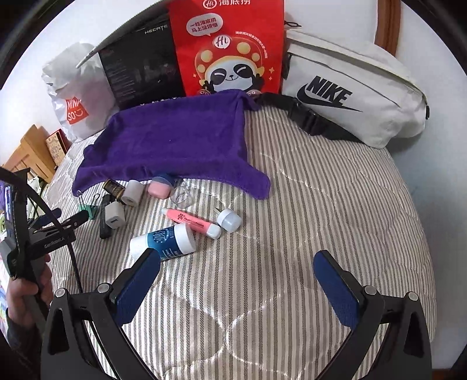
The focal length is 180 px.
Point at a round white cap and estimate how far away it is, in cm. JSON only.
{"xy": [229, 220], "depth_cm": 20.4}
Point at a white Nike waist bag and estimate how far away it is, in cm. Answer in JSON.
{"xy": [350, 91], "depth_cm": 23.8}
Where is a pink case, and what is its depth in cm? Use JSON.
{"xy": [159, 188], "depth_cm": 24.0}
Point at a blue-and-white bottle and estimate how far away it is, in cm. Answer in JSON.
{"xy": [166, 241], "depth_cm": 17.9}
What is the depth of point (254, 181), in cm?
23.0
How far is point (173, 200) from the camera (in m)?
0.247
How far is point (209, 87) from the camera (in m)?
0.348
